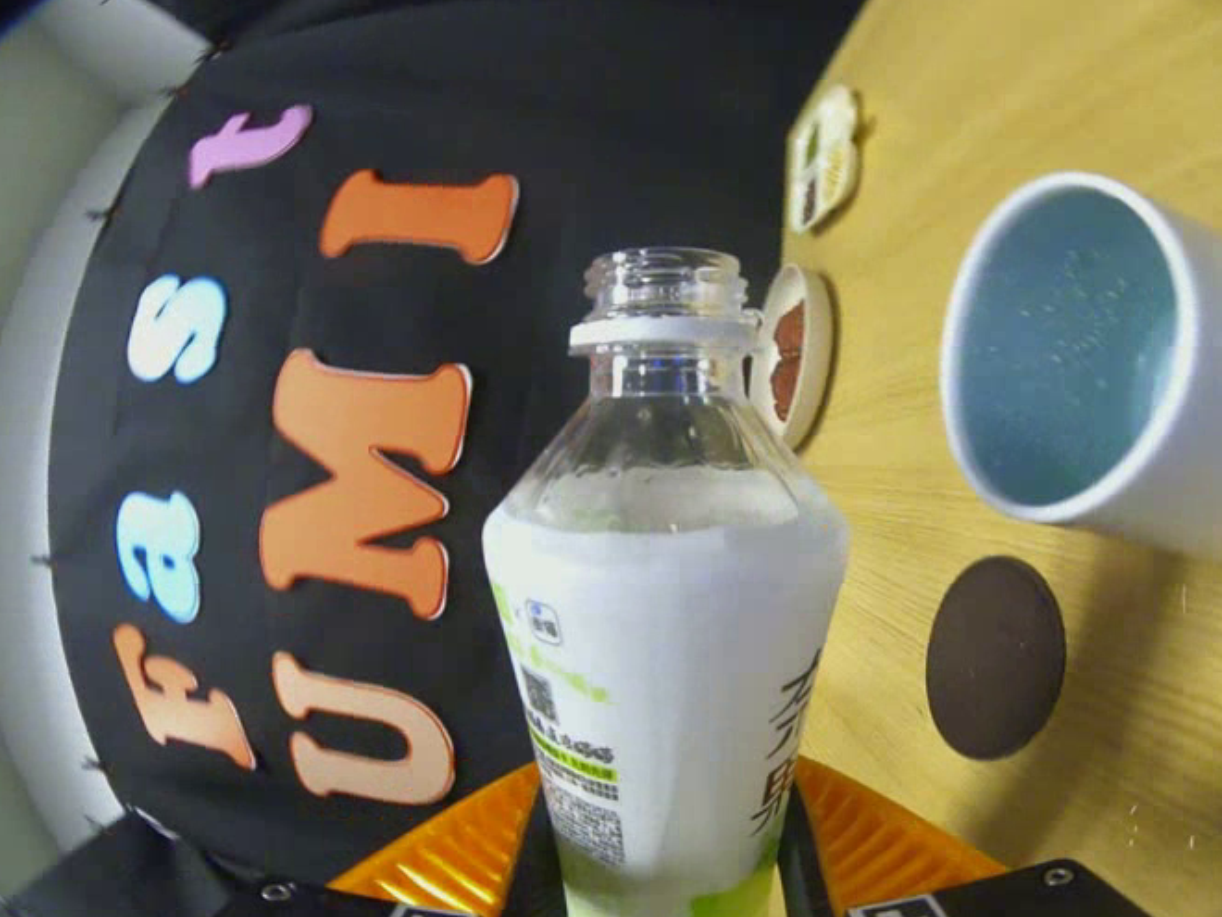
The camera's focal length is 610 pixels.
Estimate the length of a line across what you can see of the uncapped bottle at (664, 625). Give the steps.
Actual size ≈ 5.3 cm
Opposite edges: (512, 658), (842, 588)
Size in pixels = √((842 - 512)² + (658 - 588)²) = 337 px
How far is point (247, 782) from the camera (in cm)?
71.0
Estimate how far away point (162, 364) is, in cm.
67.4
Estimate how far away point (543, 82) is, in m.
0.670
